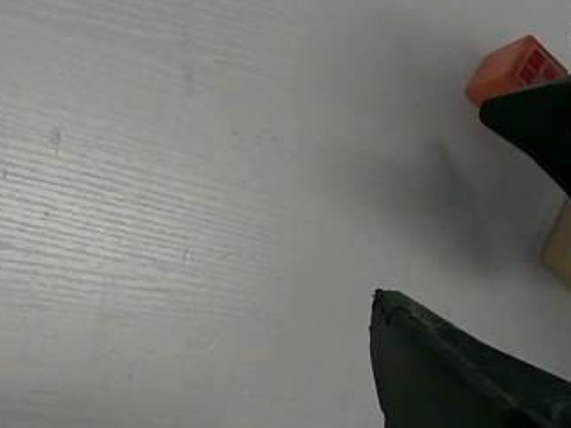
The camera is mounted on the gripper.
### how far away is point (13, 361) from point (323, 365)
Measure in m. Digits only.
0.134

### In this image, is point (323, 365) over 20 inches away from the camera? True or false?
false

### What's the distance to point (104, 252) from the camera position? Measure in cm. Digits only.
27.5

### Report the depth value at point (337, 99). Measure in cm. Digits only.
33.7

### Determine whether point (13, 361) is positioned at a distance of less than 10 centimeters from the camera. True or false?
false

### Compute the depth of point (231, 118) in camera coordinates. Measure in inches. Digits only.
12.2

